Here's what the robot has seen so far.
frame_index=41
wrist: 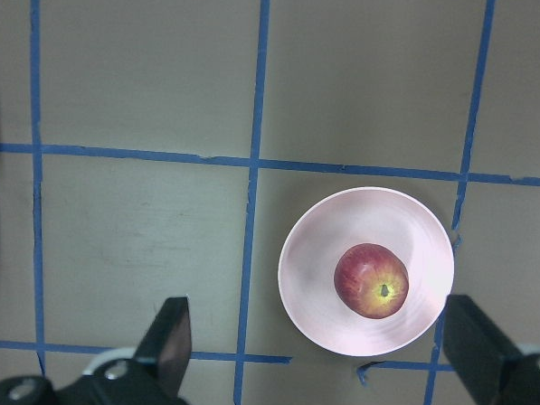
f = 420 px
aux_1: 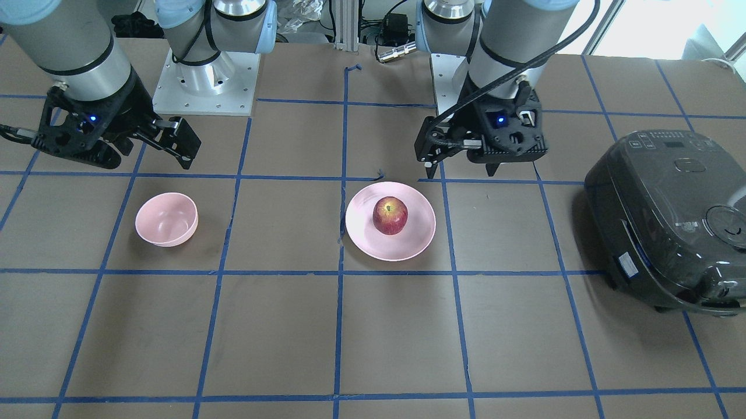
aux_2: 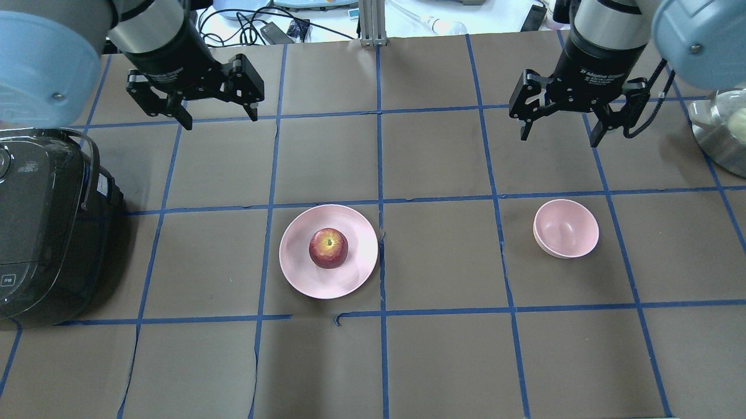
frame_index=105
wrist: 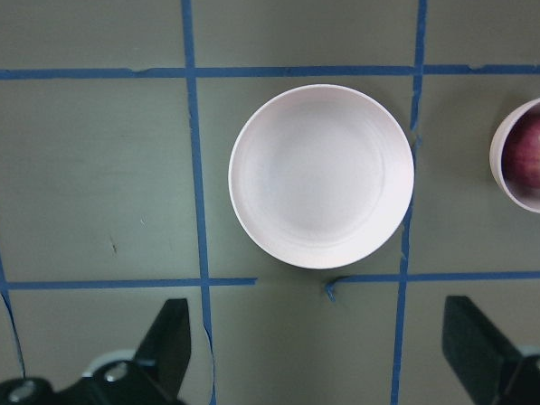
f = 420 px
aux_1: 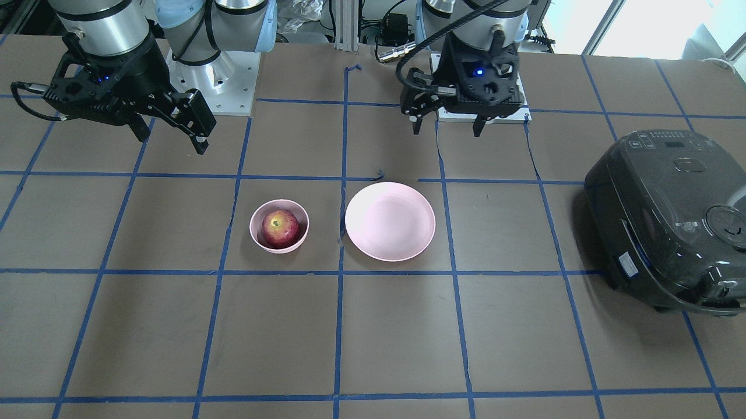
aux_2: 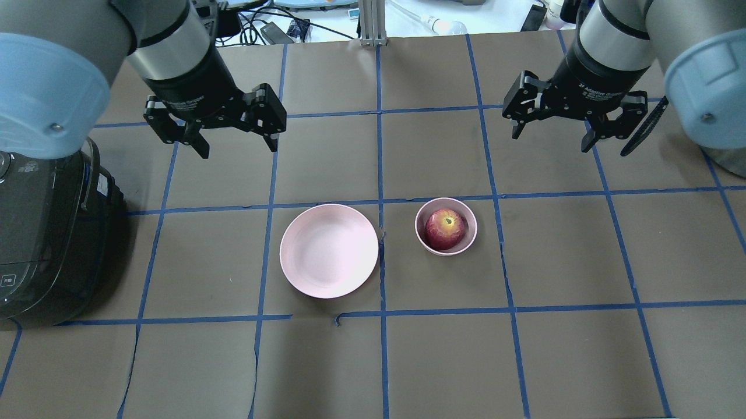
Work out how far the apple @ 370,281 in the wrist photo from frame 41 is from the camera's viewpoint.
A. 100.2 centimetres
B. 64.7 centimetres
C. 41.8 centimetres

C. 41.8 centimetres

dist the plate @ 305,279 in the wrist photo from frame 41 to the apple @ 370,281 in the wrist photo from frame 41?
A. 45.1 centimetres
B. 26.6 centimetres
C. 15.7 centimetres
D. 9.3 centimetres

D. 9.3 centimetres

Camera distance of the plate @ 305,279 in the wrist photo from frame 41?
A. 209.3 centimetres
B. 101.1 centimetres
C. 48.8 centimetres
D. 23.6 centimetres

C. 48.8 centimetres

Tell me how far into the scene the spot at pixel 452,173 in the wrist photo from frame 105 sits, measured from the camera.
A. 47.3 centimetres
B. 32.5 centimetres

A. 47.3 centimetres

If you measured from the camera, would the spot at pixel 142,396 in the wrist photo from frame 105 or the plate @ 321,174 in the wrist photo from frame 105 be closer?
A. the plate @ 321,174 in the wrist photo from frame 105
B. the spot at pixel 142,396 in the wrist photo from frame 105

B. the spot at pixel 142,396 in the wrist photo from frame 105

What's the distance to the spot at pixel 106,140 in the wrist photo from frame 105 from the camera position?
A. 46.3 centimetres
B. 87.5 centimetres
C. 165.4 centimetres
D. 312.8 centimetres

A. 46.3 centimetres

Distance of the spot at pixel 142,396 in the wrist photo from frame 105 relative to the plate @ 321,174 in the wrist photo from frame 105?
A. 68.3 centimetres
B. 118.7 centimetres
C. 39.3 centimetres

C. 39.3 centimetres

